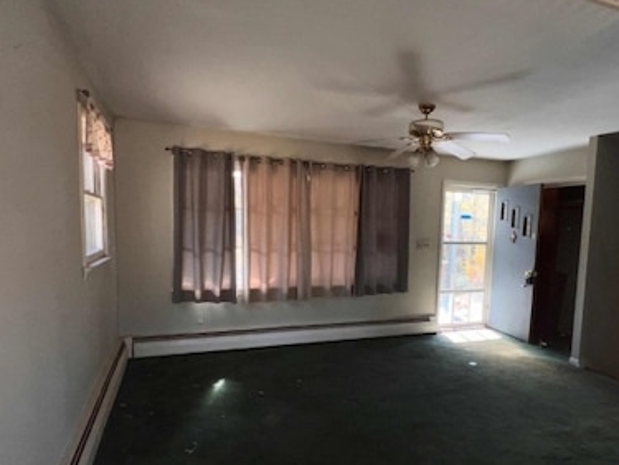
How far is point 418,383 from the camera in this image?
324 centimetres

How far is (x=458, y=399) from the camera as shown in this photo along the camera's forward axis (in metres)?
2.88

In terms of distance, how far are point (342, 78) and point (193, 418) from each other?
8.05 feet

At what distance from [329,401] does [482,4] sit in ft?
8.69

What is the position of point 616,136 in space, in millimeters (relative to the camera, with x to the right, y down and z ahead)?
(2925, -902, 3514)

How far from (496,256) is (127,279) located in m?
4.24

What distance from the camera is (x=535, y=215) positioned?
4.27 m

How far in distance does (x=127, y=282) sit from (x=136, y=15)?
2667 millimetres

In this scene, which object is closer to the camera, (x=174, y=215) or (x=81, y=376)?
(x=81, y=376)

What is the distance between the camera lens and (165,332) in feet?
13.5

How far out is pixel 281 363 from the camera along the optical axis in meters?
3.80

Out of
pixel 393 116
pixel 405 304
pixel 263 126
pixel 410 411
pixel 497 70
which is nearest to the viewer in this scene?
pixel 497 70

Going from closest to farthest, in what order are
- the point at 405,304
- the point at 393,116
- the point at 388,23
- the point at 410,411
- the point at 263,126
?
the point at 388,23
the point at 410,411
the point at 393,116
the point at 263,126
the point at 405,304

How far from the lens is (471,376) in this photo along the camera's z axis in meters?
3.35

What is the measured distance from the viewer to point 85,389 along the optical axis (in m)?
2.45

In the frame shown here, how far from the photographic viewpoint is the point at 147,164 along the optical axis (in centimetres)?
406

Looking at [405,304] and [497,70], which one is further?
[405,304]

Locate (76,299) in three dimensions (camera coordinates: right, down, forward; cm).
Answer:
(-127, 39, 236)

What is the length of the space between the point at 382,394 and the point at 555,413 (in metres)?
1.30

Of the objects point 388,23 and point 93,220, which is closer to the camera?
point 388,23

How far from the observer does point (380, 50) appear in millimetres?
2170

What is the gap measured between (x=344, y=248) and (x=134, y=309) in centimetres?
221

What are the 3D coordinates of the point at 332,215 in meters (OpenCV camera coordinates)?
(0.30, -0.16, 4.44)
